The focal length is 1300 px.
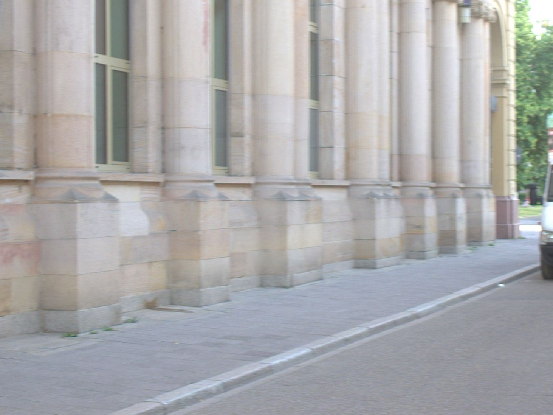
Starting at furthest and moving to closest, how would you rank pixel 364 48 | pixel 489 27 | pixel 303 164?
pixel 489 27 → pixel 364 48 → pixel 303 164

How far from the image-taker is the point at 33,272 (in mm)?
12530

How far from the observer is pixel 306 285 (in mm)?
18641

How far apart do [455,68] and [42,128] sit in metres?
17.0

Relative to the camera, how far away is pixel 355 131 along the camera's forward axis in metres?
22.8

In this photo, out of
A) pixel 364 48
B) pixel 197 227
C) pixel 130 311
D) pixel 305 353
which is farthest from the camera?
pixel 364 48

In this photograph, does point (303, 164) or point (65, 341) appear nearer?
point (65, 341)

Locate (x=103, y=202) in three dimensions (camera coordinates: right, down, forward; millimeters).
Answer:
(-1743, -50, 13042)

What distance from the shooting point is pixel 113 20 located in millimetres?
15107

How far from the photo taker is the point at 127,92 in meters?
15.7

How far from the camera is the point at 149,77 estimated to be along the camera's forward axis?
614 inches

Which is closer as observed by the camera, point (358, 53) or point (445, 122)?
point (358, 53)

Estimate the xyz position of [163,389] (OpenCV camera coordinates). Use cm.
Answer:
(-88, 141, 1014)

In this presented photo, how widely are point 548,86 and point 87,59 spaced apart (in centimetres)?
6277

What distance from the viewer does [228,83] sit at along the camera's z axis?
59.3 ft

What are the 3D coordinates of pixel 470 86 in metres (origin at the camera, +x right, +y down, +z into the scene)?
(4.68, -2.91, 31.24)

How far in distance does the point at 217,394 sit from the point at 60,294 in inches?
128

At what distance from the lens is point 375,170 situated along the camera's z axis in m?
22.7

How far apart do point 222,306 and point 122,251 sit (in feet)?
8.66

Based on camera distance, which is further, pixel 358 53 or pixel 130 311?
pixel 358 53

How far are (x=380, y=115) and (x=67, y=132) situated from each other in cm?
1067

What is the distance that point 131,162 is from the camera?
15649 millimetres

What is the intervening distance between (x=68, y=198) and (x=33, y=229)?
479mm
